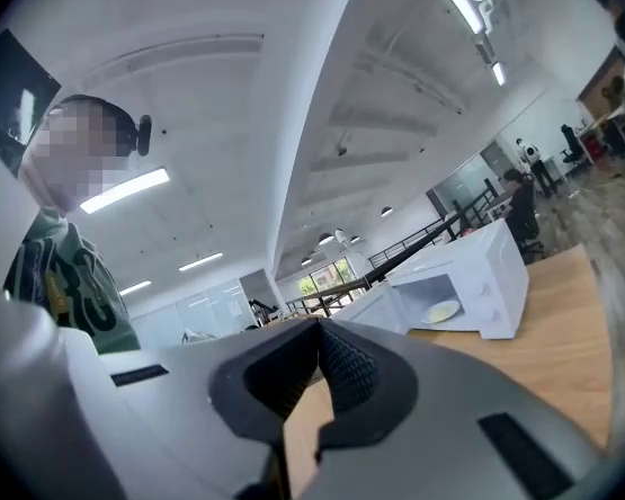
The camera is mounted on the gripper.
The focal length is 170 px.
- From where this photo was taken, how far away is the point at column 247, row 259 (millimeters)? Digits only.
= 5419
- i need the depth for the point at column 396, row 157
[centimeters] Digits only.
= 461.0
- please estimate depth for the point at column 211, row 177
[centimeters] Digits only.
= 280.5
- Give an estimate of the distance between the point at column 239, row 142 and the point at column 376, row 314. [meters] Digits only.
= 3.059
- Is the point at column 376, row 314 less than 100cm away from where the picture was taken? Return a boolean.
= True
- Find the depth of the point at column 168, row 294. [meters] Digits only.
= 4.506
